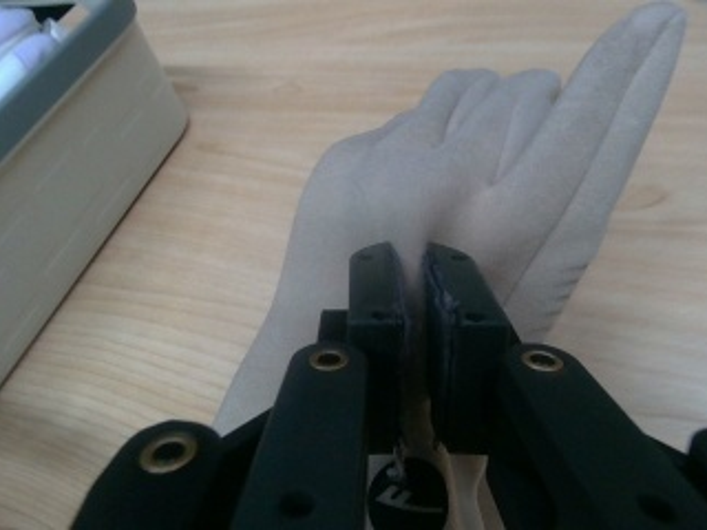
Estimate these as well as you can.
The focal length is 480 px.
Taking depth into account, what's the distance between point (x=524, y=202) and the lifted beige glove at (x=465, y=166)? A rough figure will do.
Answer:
2cm
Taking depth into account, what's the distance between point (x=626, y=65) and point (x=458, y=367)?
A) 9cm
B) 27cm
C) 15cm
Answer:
A)
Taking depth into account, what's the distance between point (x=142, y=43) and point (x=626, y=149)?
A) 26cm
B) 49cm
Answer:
A)
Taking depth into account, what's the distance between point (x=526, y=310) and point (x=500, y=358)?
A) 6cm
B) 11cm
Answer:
A)
